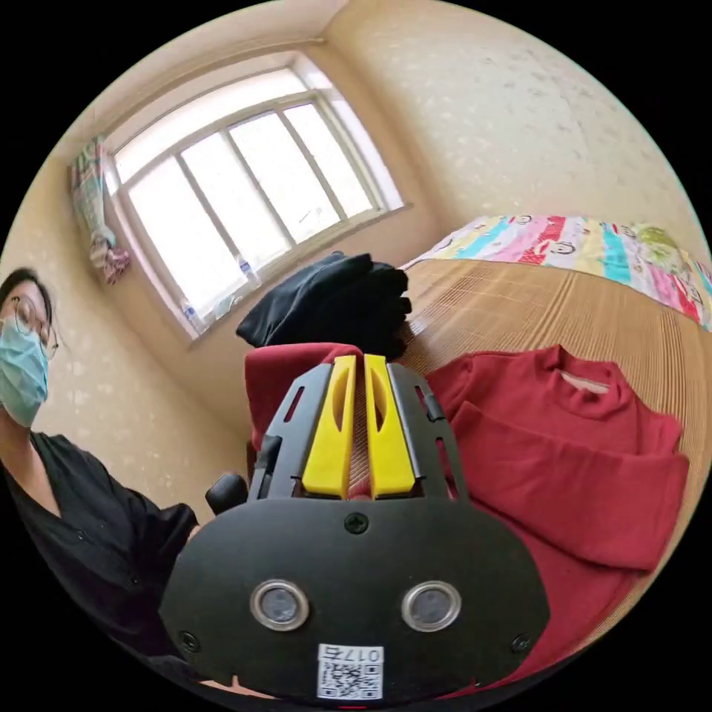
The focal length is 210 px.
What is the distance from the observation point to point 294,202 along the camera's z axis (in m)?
1.267

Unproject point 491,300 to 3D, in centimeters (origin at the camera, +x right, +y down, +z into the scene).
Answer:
(38.8, -18.2, 51.7)

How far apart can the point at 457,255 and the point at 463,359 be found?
28.43 inches

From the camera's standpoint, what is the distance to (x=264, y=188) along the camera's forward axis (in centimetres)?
112.8

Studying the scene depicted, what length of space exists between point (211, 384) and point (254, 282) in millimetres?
799

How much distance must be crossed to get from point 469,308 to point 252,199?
1618mm

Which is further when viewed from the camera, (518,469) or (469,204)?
(469,204)

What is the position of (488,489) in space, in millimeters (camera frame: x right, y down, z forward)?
(180, 172, 222)

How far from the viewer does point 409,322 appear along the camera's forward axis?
2.111 feet

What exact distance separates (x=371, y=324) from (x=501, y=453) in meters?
0.367

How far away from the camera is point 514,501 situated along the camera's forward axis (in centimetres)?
18.6

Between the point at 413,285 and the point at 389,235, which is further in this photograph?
the point at 389,235

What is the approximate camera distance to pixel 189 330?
1.109m

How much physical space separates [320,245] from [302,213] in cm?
34.3

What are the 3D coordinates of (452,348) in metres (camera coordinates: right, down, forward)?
(0.228, -0.035, 0.469)

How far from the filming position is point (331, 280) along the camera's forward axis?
0.384 meters

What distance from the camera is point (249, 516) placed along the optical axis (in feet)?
0.143

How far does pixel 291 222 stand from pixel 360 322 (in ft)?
4.572

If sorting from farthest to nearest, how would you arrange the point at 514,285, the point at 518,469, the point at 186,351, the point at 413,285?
the point at 186,351 > the point at 413,285 > the point at 514,285 > the point at 518,469

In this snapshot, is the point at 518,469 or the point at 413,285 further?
the point at 413,285

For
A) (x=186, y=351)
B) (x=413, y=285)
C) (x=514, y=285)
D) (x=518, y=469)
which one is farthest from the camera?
(x=186, y=351)

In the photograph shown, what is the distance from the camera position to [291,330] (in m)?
0.363

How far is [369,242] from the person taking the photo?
4.672 feet
